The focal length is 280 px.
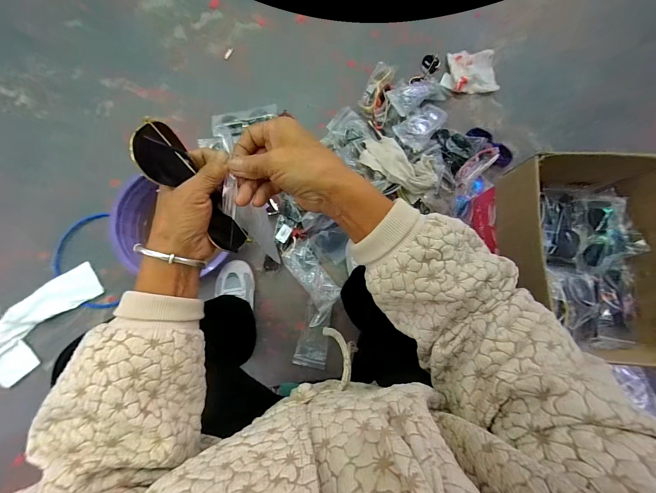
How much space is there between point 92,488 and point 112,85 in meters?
1.046

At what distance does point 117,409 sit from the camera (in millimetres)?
209

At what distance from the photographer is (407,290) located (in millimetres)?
230

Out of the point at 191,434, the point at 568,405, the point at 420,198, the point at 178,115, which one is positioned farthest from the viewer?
the point at 178,115

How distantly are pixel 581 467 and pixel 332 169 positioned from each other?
22.7cm

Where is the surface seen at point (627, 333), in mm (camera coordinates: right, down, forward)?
(648, 188, 601)

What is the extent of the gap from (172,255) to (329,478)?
0.670 ft

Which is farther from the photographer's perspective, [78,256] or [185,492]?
[78,256]

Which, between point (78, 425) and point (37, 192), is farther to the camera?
point (37, 192)

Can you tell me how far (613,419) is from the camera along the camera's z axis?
0.485 feet

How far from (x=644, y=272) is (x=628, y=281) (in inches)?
1.35

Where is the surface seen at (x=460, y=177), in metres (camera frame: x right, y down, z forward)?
(0.350, -0.183, 0.732)

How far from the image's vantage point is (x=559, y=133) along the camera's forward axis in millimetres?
1024

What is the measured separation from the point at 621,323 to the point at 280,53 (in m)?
1.083

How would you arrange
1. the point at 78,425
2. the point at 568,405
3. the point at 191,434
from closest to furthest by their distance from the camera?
the point at 568,405, the point at 78,425, the point at 191,434

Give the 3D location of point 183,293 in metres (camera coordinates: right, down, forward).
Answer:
(-0.138, 0.045, 0.265)

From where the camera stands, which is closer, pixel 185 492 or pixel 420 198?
pixel 185 492

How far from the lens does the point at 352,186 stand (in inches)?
9.10

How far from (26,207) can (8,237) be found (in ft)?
0.325

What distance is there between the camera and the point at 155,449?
0.220m

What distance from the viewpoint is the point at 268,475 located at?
0.163 metres

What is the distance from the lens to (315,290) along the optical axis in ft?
2.343

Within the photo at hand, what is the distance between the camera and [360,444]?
0.167 m
